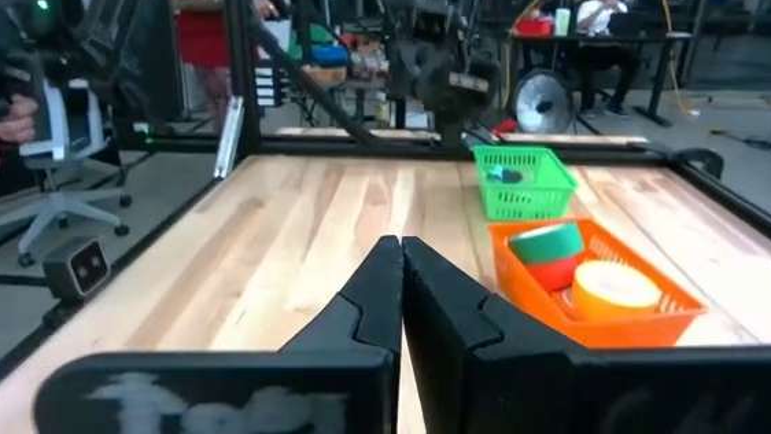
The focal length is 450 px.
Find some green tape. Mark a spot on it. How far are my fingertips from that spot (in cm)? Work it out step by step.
Where the fingertips would meet: pixel (408, 263), depth ≈ 10.9 cm
Green tape: pixel (548, 243), depth ≈ 39.4 cm
Ahead = object depth - fingertip depth = 39.4 - 10.9 = 28.5 cm
Right of the fingertips ≈ 15.1 cm
Down from the fingertips ≈ 3.1 cm
Total distance = √(ahead² + right² + down²) = √(28.5² + 15.1² + 3.1²) = 32.4 cm
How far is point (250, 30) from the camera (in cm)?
73.4
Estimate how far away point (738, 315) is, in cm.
39.6
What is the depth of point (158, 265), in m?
0.478
